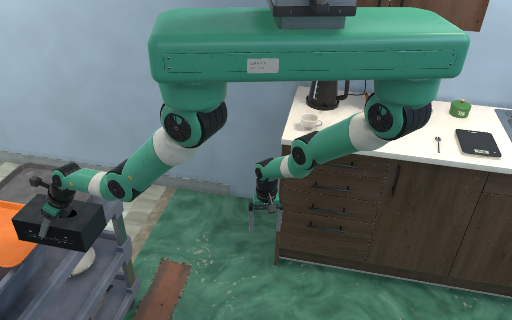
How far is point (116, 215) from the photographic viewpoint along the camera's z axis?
1861 millimetres

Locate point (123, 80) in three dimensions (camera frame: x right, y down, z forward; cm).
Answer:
(-85.4, -51.3, 277.6)

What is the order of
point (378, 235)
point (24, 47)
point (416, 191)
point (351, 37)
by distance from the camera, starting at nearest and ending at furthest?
point (351, 37) < point (416, 191) < point (378, 235) < point (24, 47)

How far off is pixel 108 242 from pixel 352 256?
1303mm

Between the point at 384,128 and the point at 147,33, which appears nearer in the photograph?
the point at 384,128

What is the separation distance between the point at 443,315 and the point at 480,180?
813mm

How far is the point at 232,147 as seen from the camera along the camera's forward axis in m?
2.886

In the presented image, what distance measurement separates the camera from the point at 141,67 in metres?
2.696

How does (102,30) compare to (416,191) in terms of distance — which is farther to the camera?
(102,30)

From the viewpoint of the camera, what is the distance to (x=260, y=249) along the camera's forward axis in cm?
268.6

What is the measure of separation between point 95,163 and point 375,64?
2897 millimetres

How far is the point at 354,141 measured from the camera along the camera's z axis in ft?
2.995

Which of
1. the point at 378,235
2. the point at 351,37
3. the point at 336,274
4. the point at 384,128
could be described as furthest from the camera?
the point at 336,274

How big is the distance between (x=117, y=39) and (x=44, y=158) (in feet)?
4.106

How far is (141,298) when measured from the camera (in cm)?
236.2

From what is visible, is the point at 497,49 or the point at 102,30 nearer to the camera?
the point at 497,49

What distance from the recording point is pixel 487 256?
7.265ft

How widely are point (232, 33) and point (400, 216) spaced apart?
5.833ft

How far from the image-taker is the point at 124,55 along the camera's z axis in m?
2.675

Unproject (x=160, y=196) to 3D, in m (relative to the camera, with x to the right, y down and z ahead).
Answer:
(-0.686, 0.262, 3.093)

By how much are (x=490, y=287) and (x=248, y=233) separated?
4.710 ft

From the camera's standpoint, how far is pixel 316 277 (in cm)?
251.2

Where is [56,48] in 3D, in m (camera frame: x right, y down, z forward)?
(-1.274, -0.712, 2.749)
